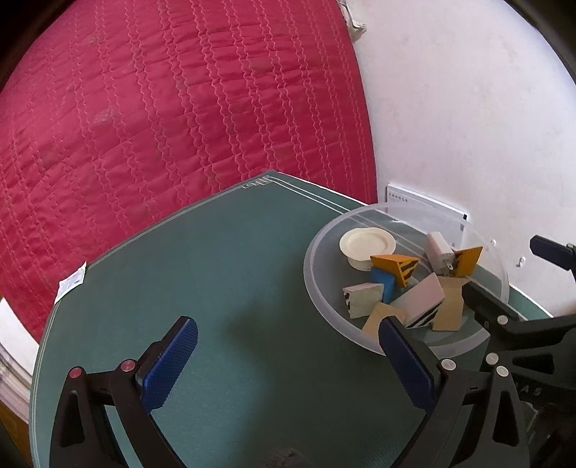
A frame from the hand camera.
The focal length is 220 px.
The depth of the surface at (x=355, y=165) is 0.83m.
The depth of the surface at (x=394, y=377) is 0.14m.
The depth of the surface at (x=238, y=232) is 0.38m.
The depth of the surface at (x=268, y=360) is 0.18m.
